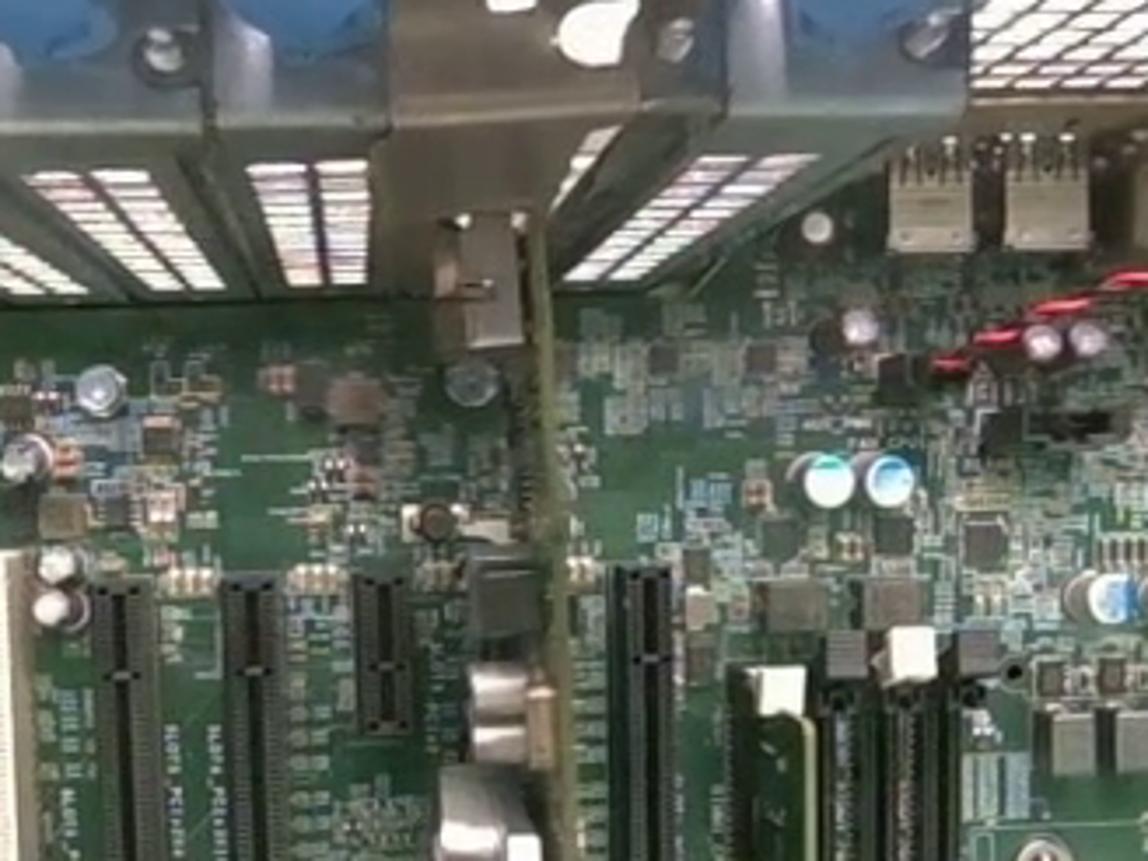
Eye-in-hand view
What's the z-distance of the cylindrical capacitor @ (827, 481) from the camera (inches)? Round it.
8
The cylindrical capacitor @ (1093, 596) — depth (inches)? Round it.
9
